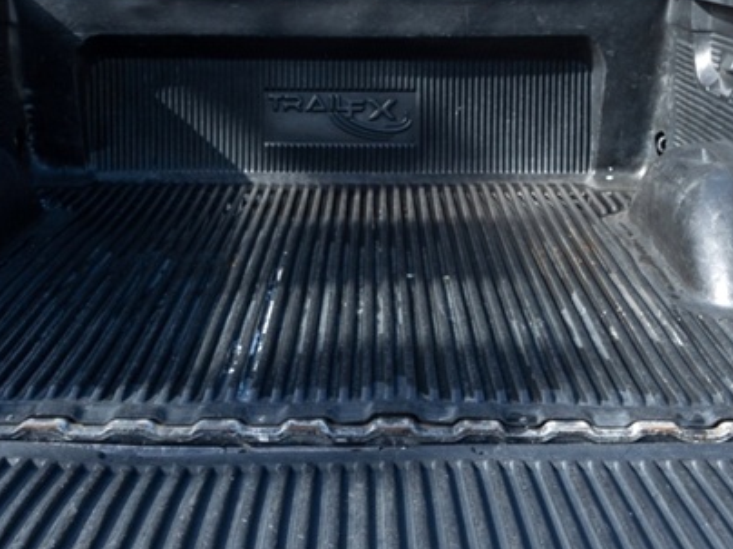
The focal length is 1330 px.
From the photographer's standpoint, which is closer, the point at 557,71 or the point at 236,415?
the point at 236,415

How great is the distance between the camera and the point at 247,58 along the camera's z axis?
387 cm

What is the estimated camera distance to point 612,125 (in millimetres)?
3826

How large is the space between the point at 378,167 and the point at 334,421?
1.58 m

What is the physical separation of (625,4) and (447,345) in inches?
53.3

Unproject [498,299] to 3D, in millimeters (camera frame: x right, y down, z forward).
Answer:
(303, 57, 3094)

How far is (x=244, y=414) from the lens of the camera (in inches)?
97.8

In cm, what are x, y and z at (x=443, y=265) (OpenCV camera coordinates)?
(19, -2, 332)

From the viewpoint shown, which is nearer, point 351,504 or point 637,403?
point 351,504

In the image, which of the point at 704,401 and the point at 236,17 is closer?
the point at 704,401

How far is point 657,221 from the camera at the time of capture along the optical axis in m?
3.32

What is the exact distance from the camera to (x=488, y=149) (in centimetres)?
393

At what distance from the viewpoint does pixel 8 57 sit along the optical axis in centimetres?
376

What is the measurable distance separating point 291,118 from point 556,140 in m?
0.78

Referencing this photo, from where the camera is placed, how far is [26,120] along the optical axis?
12.6ft

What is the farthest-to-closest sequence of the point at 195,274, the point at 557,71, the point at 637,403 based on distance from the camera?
the point at 557,71, the point at 195,274, the point at 637,403

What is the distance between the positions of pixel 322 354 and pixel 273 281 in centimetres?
46

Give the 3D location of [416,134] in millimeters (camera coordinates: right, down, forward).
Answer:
(147, -414, 3927)

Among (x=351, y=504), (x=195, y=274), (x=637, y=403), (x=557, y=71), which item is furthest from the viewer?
(x=557, y=71)

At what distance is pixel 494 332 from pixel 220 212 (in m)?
1.09

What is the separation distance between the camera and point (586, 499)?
2.14 m

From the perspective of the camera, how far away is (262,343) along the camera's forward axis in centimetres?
285

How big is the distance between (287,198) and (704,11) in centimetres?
126
